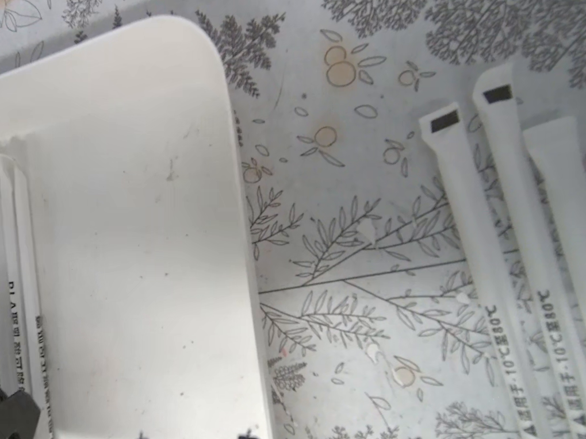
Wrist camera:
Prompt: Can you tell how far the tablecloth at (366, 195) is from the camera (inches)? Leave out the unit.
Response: 6.8

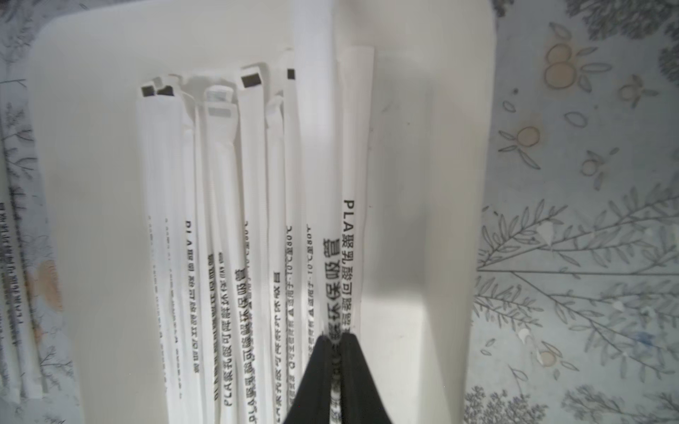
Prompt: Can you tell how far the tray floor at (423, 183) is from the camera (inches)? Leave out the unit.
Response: 4.4

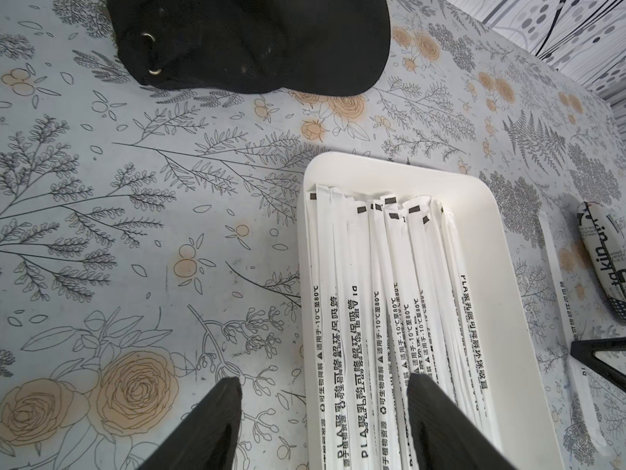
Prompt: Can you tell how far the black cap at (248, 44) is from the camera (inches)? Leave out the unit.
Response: 7.5

